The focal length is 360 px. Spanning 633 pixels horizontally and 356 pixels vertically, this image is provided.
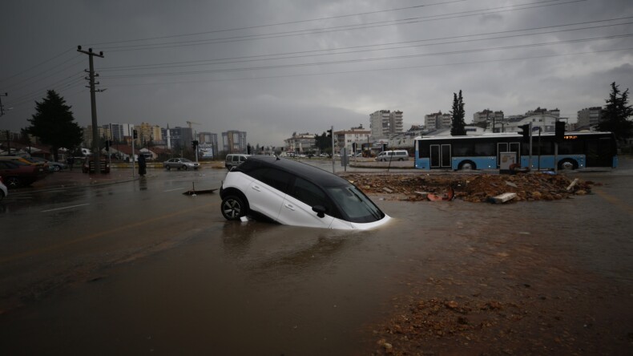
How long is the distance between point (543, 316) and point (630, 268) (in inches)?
99.1

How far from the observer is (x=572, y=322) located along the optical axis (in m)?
3.31

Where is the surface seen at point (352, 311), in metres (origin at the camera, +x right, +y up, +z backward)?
(0.35, -1.32, -3.58)

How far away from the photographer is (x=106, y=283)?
439 cm

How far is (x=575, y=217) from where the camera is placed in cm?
894

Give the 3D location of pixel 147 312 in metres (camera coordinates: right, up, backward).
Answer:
(-1.67, -1.33, -3.57)

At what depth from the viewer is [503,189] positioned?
1342 cm

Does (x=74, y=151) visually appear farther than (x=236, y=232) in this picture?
Yes

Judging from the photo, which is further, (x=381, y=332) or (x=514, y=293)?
(x=514, y=293)

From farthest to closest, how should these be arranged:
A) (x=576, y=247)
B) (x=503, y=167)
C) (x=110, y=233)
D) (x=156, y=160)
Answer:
(x=156, y=160) → (x=503, y=167) → (x=110, y=233) → (x=576, y=247)

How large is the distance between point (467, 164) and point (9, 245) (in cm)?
2770

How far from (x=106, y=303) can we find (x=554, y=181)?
1740 cm

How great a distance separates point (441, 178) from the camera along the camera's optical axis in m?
19.6

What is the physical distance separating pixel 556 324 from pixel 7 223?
36.7 ft

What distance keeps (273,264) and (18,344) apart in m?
2.81

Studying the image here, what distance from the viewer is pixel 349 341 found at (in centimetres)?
300

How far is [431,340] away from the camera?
3008 mm

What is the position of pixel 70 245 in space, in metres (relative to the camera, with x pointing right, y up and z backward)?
(-4.32, -1.19, -6.33)

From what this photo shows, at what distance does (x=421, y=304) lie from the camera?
12.3 ft

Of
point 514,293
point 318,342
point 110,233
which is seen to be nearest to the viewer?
point 318,342

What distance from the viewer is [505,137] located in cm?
2684

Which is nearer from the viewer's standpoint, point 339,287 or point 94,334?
point 94,334

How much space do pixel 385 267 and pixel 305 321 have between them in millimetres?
1975
